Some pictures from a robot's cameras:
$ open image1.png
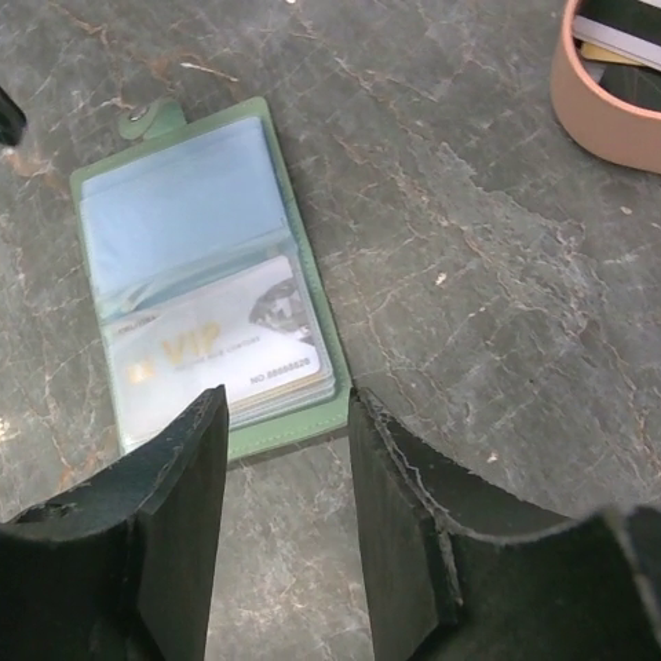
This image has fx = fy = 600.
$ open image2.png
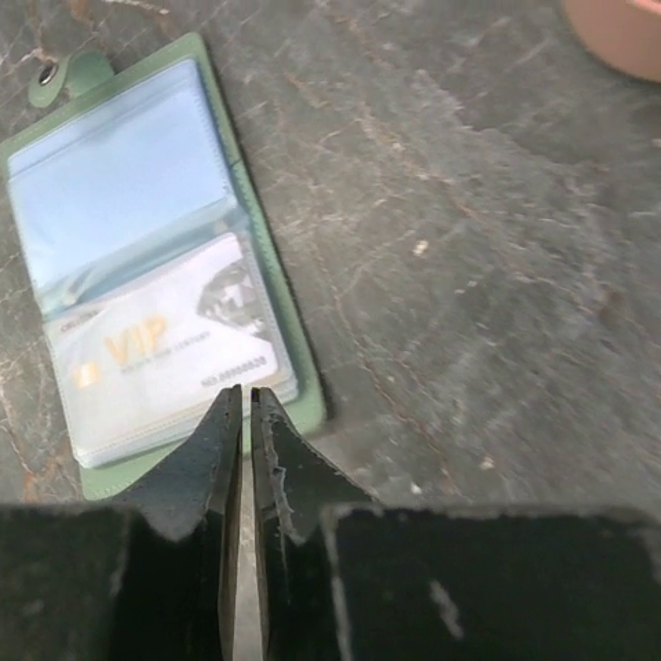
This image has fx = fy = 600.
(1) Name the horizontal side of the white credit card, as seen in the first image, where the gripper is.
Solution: Right.
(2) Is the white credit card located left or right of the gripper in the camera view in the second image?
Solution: Left.
